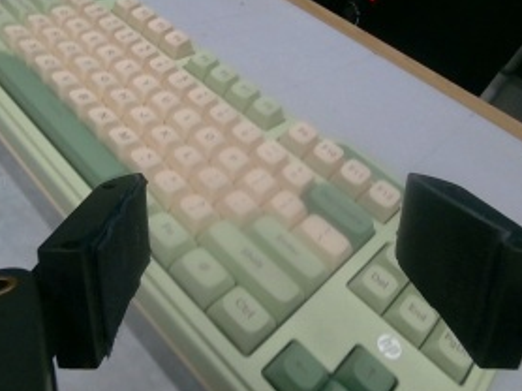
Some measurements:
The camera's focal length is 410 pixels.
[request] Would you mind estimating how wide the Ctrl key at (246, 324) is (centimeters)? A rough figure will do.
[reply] 2 cm
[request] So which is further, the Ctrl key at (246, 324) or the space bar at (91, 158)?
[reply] The space bar
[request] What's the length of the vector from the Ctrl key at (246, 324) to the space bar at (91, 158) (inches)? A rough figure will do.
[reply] 4 in
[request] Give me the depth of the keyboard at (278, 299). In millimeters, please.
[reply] 161 mm
